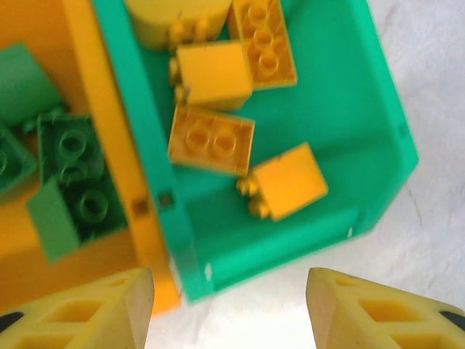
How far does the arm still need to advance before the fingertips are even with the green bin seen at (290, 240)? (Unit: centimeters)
about 5.4 cm
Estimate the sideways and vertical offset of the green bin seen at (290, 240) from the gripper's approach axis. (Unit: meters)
0.033 m right / 0.026 m down
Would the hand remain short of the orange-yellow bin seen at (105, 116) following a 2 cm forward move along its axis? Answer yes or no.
yes
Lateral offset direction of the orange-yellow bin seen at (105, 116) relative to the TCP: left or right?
left
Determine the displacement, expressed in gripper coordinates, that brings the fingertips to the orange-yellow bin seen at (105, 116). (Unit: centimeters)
4.6 cm left / 4.6 cm up / 3.7 cm forward
